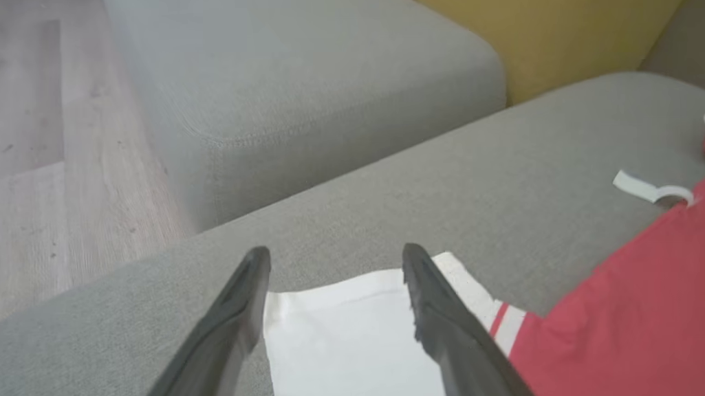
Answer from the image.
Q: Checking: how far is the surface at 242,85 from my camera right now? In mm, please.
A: Depth: 444 millimeters.
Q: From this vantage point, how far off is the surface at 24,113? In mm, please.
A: 995 millimeters, roughly.
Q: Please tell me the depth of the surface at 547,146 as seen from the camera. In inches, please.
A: It's 13.7 inches away.
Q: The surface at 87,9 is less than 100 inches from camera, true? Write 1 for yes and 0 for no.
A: 1
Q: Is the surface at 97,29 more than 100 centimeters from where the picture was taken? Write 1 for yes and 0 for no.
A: 1
